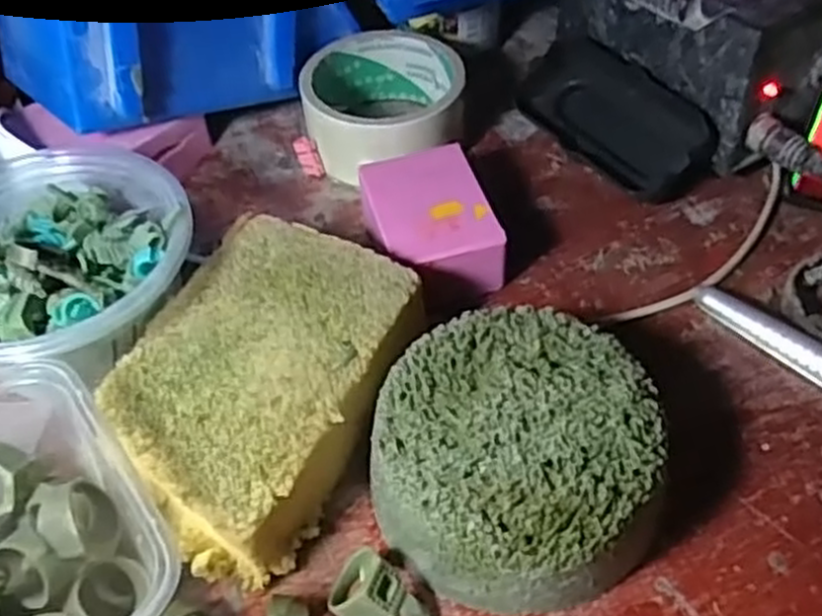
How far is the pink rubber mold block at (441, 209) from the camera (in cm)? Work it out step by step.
Edges: (458, 143), (459, 277)
True span ≈ 6.4 cm
Span in pixels = √((459 − 458)² + (277 − 143)²) = 134 px
Focal length ≈ 790 px
Distance from the camera = focal length × true span / span in pixels = 790 × 6.4 / 134 = 37.7 cm
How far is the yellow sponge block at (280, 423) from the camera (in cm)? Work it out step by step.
Edges: (358, 243), (190, 572)
True span ≈ 14.7 cm
Span in pixels = √((358 − 190)² + (572 − 243)²) = 369 px
Distance from the camera = focal length × true span / span in pixels = 790 × 14.7 / 369 = 31.5 cm
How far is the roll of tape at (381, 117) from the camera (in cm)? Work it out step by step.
Edges: (297, 84), (465, 84)
True span ≈ 9.1 cm
Span in pixels = 465 − 297 = 168 px
Distance from the camera = focal length × true span / span in pixels = 790 × 9.1 / 168 = 42.8 cm
